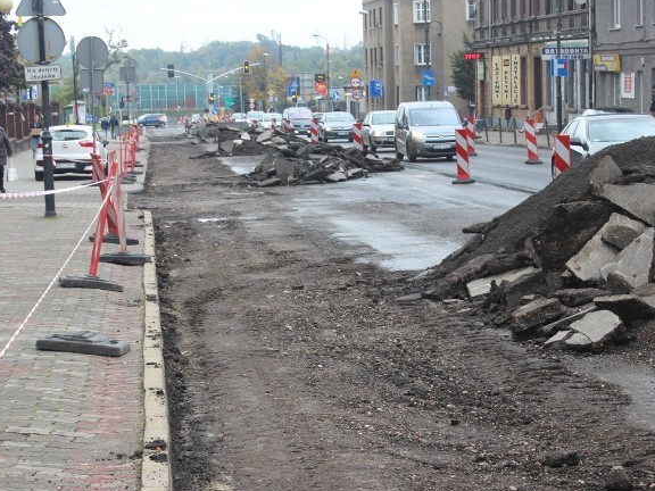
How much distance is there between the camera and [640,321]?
32.2ft

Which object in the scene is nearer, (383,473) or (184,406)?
(383,473)

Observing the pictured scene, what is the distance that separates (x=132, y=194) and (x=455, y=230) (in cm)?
1336

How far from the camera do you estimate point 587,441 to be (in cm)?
704

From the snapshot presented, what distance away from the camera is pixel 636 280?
10.6 m

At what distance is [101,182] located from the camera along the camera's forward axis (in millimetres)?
16505

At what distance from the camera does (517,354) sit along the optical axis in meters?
9.53

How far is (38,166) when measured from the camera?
123 ft

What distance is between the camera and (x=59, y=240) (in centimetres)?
1807

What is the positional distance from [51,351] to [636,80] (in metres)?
46.9

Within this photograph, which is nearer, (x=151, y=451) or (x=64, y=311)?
(x=151, y=451)

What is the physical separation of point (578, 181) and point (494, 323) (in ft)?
9.76

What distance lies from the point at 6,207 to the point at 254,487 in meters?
19.7

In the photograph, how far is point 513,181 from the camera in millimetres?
29165

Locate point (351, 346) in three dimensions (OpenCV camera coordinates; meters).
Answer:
(0.19, 0.78, 10.25)

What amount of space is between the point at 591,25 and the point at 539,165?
81.0 ft

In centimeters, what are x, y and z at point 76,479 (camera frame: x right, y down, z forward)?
(-117, 109, 617)

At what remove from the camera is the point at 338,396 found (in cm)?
846

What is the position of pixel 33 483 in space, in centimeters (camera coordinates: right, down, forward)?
(-134, 109, 606)

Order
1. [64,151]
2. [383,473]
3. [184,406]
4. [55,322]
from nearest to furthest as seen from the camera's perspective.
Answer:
[383,473] → [184,406] → [55,322] → [64,151]

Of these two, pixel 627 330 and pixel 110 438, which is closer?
pixel 110 438

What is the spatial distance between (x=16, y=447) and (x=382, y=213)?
16.0 meters

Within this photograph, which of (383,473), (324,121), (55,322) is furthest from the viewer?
(324,121)
